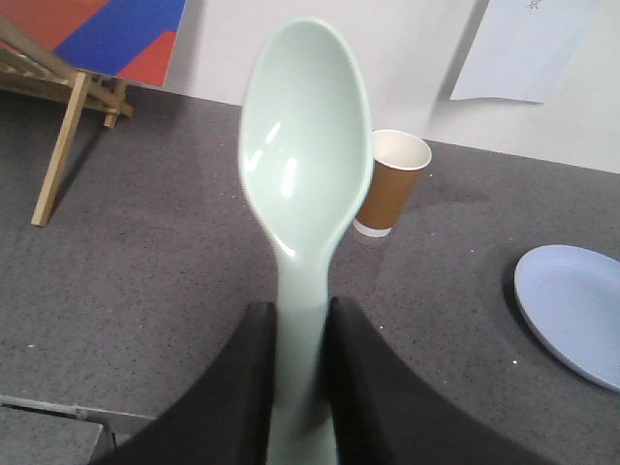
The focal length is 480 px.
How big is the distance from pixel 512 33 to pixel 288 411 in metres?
0.769

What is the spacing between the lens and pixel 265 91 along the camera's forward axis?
15.0 cm

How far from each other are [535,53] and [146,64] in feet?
1.956

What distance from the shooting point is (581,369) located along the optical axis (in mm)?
524

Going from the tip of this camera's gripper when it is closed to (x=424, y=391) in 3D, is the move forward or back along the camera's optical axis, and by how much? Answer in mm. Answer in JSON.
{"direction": "back", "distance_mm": 43}

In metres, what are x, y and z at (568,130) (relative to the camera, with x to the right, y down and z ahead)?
(0.486, -0.156, 0.872)

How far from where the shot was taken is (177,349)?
492mm

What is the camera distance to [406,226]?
0.701m

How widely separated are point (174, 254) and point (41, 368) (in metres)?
0.188

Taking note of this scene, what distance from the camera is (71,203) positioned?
0.624 meters

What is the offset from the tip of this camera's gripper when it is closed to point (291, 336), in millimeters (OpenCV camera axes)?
(-3, 3, 10)

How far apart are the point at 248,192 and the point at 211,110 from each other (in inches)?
29.50

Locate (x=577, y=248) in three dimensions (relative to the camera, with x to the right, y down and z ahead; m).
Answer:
(0.390, 0.046, 0.676)

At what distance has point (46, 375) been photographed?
1.479ft

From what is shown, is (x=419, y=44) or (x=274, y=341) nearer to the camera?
(x=274, y=341)

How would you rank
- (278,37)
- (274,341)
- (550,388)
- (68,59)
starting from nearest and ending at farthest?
(274,341), (278,37), (550,388), (68,59)

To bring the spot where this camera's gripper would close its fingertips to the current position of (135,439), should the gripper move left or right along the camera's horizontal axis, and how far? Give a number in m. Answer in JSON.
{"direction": "left", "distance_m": 0.023}

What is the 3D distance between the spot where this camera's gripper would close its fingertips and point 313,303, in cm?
1.2

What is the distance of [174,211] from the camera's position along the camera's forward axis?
25.38 inches

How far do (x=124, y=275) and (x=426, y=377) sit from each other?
14.00 inches

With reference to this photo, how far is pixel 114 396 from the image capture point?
0.446 m

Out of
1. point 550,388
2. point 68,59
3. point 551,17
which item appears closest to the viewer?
point 550,388

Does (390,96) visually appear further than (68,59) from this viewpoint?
Yes

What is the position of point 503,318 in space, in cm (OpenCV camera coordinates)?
(25.2, 12.7, 59.6)

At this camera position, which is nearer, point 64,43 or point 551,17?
point 64,43

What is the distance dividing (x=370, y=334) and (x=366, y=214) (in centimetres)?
55.4

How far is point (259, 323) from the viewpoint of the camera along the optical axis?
101 mm
